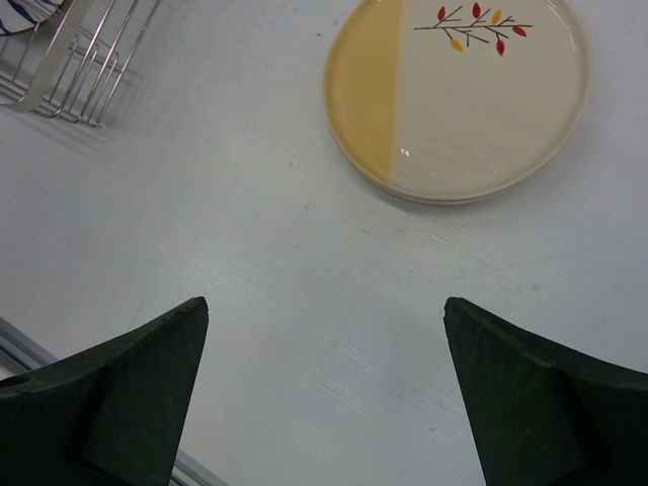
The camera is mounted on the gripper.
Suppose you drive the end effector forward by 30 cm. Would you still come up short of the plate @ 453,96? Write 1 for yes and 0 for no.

0

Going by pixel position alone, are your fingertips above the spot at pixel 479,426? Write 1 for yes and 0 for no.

1.

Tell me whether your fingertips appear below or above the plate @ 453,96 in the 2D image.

The fingertips appear below the plate @ 453,96 in the 2D image.

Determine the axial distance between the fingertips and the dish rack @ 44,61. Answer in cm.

Close to 24.4 cm.

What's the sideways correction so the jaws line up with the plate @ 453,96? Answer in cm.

Just about 10.5 cm right.

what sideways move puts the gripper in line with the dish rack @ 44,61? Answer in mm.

Best guess: 226 mm left.

